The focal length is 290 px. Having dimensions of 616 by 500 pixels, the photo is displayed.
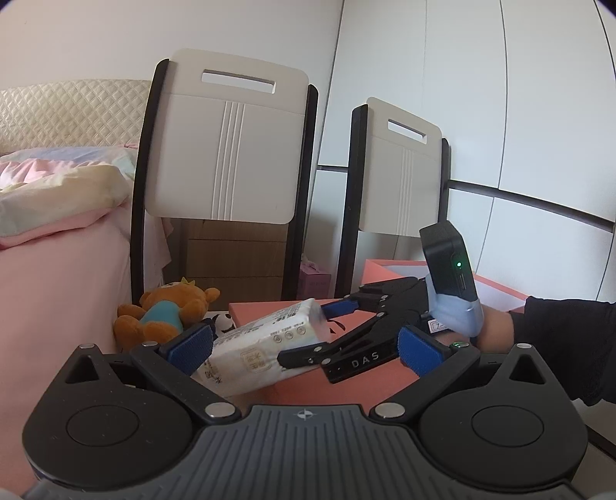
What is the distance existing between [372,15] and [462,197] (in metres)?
1.051

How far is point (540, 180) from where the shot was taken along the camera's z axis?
495 millimetres

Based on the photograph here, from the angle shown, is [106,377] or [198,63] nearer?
[106,377]

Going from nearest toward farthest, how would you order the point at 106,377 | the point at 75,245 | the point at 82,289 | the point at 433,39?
the point at 106,377 < the point at 82,289 < the point at 75,245 < the point at 433,39

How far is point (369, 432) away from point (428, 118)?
3.230ft

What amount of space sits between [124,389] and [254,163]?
0.497 metres

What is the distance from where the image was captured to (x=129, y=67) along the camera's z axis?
90.9 centimetres

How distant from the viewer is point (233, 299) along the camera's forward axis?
1.067 meters

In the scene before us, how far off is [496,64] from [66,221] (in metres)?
1.029

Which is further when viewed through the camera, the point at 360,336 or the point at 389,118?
the point at 389,118

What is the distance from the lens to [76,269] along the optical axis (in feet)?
0.792

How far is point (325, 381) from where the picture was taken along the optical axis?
12.71 inches

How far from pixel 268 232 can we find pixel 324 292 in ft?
1.496

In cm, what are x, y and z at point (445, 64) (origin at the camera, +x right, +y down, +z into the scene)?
(46.7, -63.7, 70.6)

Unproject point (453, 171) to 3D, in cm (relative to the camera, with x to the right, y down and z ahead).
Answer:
(44.0, -25.2, 74.0)

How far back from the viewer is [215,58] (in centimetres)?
43.5

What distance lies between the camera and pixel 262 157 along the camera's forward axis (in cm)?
51.4

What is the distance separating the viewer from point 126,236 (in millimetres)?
439

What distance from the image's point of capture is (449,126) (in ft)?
2.411

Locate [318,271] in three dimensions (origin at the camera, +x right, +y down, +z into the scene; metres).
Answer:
(0.069, 0.067, 1.346)

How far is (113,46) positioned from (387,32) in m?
1.236

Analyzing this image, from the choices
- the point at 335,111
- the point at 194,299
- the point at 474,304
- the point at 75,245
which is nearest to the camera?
the point at 474,304

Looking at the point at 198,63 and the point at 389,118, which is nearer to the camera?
the point at 198,63
